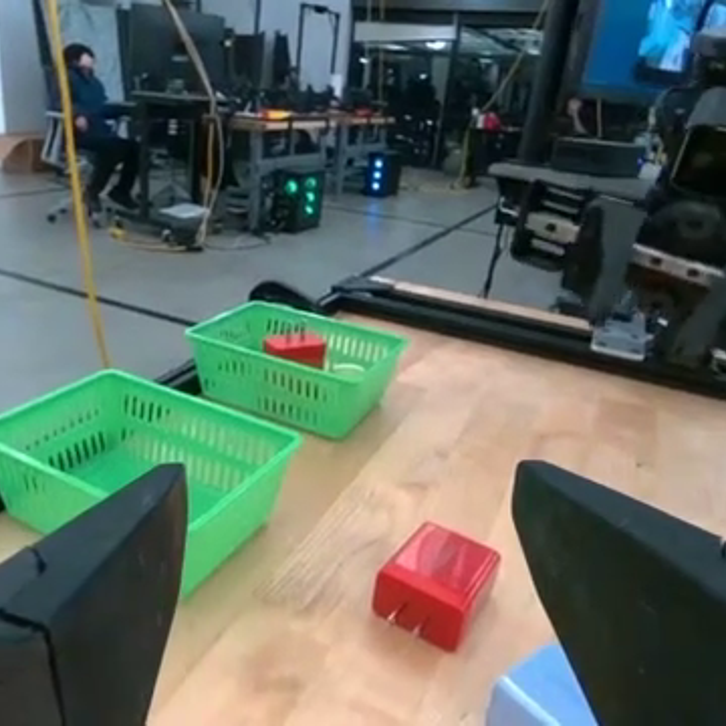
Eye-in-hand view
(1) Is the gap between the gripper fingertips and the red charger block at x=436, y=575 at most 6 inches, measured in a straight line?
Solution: Nope
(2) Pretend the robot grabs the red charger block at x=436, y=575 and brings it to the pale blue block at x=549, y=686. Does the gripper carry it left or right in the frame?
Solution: Right
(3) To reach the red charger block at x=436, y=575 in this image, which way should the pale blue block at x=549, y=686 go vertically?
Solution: Up
